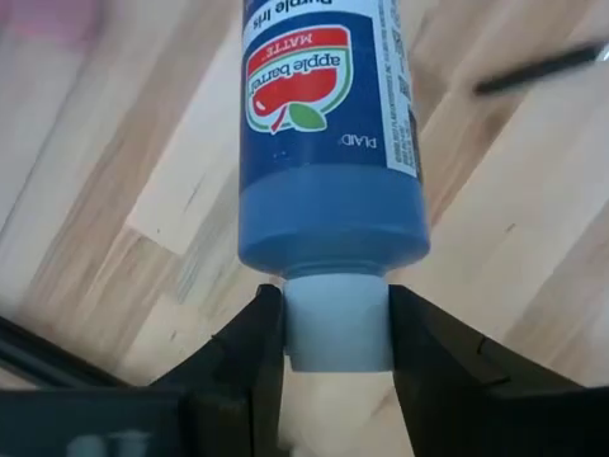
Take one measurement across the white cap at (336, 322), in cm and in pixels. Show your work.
Real size ≈ 2.1 cm
Edge pixels: (334, 275), (340, 372)
Size in pixels = √((340 - 334)² + (372 - 275)²) = 97 px
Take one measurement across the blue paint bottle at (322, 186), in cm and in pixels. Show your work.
Real size ≈ 4.1 cm
Edge pixels: (240, 186), (421, 186)
Size in pixels = 421 - 240 = 181 px
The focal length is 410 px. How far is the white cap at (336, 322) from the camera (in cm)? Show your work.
Distance from the camera = focal length · real size / size in pixels = 410 · 2.1 / 97 = 8.9 cm
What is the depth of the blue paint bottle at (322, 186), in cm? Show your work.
Distance from the camera = focal length · real size / size in pixels = 410 · 4.1 / 181 = 9.3 cm
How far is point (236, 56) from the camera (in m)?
0.246
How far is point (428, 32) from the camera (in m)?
0.245
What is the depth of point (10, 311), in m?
0.277
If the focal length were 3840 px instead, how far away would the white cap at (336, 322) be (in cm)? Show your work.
Distance from the camera = focal length · real size / size in pixels = 3840 · 2.1 / 97 = 83.1 cm
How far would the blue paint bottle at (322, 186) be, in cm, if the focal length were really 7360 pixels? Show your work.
Distance from the camera = focal length · real size / size in pixels = 7360 · 4.1 / 181 = 166.7 cm
